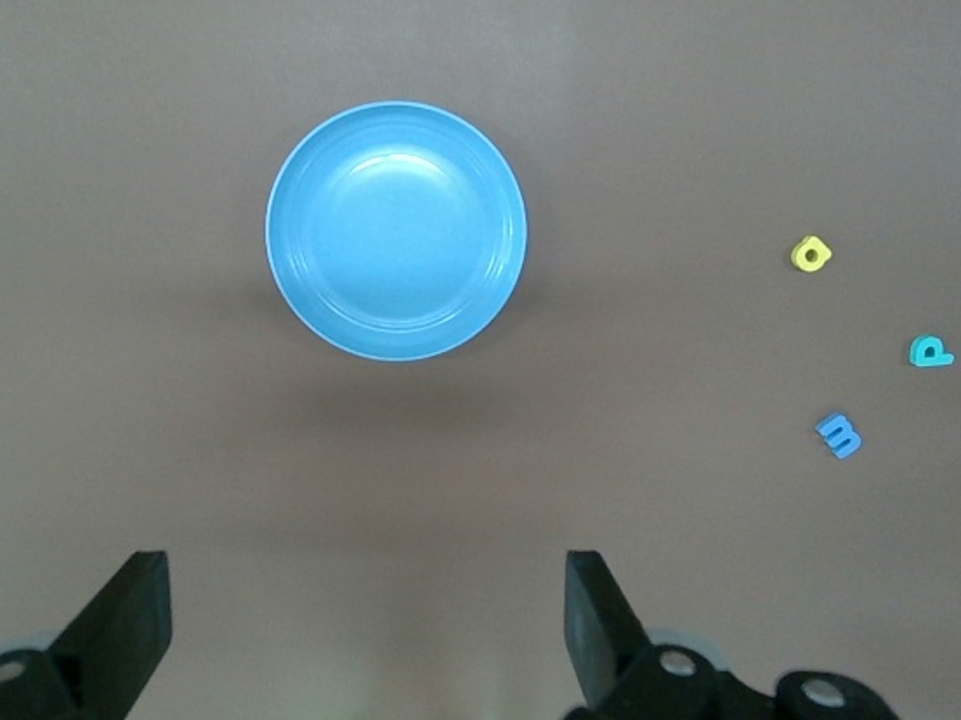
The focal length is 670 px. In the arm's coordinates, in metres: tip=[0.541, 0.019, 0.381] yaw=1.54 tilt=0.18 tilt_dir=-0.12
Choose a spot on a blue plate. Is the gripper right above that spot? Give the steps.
Blue plate: at (396, 229)
Where the gripper would land: (405, 263)
Offset right in the picture ≈ -0.007 m
Offset up in the picture ≈ 0.027 m
Picture right, in the arm's axes = (cos(yaw), sin(yaw)) = (cos(1.54), sin(1.54)) = (0.031, 1.000)
Picture up, in the arm's axes = (-sin(yaw), cos(yaw)) = (-1.000, 0.031)
Move = offset right · picture right + offset up · picture up = -0.007 · (0.031, 1.000) + 0.027 · (-1.000, 0.031) = (-0.027, -0.006) m
New position = tip + move = (0.541, 0.019) + (-0.027, -0.006) = (0.514, 0.013) m
Distance to move = √((-0.027)² + (-0.006)²) = 0.028 m
Lined up (within 0.02 m)? 0.028 ≥ 0.02, so no
